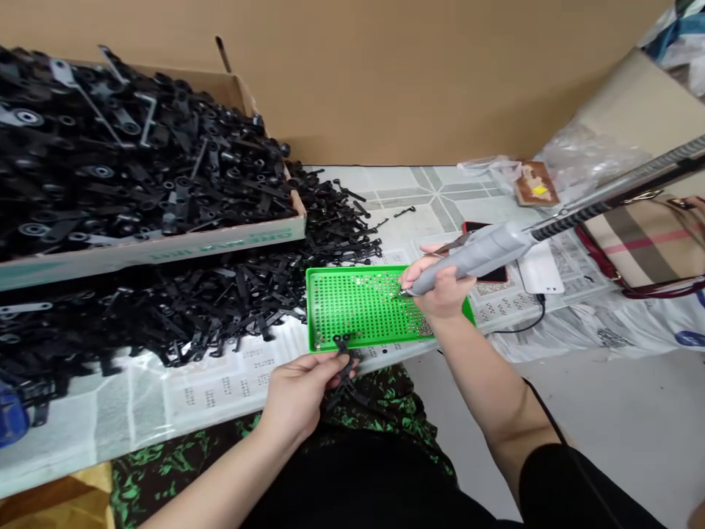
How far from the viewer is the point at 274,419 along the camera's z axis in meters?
0.225

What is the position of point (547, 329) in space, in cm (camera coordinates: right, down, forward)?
(67.1, 29.7, 70.6)

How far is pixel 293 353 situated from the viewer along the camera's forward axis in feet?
1.057

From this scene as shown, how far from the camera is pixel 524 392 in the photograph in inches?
9.26

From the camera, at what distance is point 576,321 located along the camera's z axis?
2.000ft

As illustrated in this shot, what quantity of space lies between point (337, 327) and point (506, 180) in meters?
0.559

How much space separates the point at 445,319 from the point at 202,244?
266mm

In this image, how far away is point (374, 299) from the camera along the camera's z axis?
354 mm

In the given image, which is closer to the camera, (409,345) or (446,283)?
(446,283)

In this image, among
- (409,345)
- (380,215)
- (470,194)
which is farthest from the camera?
(470,194)

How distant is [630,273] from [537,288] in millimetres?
235

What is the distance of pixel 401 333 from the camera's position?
33.6 centimetres

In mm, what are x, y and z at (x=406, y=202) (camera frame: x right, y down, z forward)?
(111, -165, 451)

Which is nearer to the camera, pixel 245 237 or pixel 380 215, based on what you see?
pixel 245 237

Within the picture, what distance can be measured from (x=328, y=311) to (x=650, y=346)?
35.31 inches

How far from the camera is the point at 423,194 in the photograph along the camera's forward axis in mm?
463

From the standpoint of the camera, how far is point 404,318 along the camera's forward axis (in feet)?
1.141

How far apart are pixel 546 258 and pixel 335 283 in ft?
1.317

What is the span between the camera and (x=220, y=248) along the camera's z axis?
23.5cm

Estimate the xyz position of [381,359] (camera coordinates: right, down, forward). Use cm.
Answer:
(4.4, 18.3, 32.5)

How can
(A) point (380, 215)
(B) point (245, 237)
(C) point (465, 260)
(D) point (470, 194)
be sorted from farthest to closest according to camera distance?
(D) point (470, 194) > (A) point (380, 215) > (B) point (245, 237) > (C) point (465, 260)

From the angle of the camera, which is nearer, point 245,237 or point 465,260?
point 465,260

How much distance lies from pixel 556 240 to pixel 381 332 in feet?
1.572
